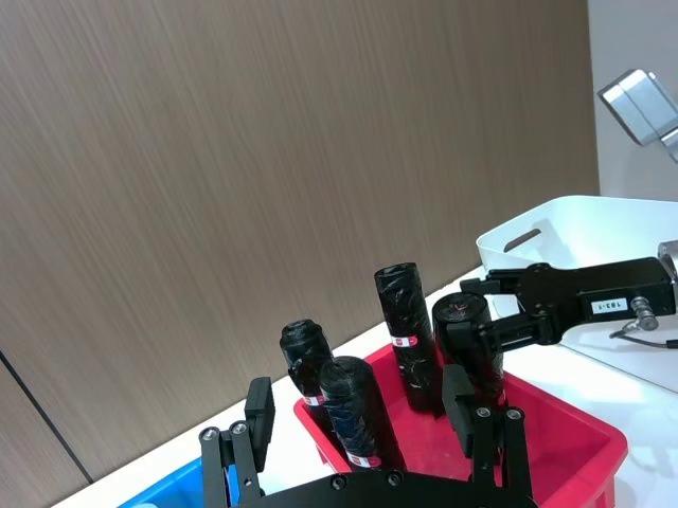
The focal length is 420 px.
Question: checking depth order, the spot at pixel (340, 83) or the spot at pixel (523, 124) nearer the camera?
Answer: The spot at pixel (340, 83), by the look of it.

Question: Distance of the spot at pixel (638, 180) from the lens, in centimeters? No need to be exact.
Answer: Maybe 79 centimetres.

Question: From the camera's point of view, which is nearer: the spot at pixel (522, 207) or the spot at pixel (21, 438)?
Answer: The closer one is the spot at pixel (21, 438).

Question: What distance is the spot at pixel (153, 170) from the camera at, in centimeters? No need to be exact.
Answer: The spot at pixel (153, 170) sits about 48 centimetres away.

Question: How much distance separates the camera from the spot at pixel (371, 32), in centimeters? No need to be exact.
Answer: The spot at pixel (371, 32) sits about 57 centimetres away.

